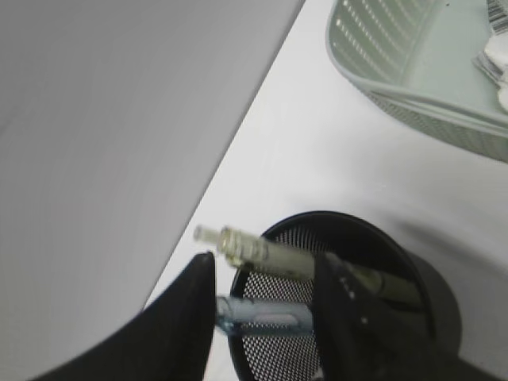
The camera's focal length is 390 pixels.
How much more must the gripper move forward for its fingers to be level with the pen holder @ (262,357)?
2.5 centimeters.

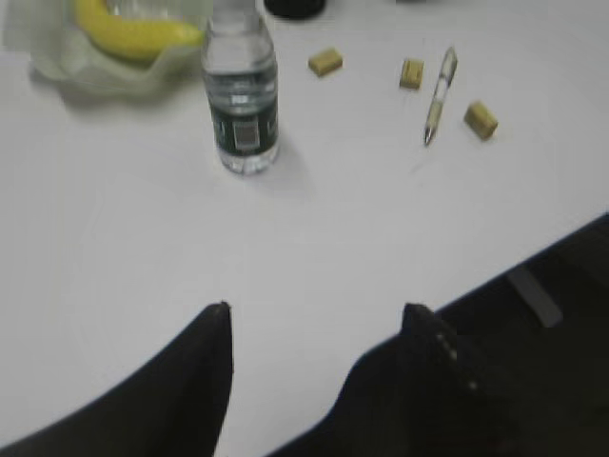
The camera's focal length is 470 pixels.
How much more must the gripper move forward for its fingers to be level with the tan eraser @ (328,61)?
42.8 centimeters.

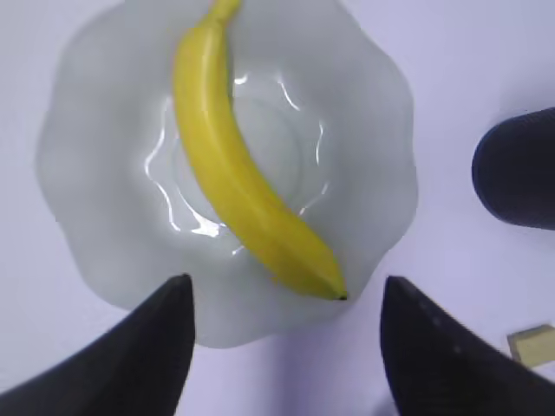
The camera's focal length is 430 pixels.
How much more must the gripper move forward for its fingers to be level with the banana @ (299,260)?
11.8 centimeters.

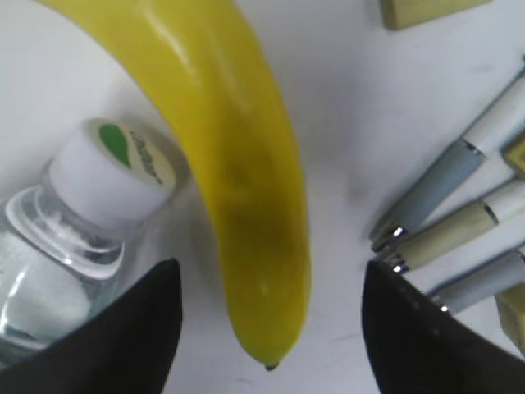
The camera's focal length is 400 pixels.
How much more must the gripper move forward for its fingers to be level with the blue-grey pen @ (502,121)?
6.0 centimeters.

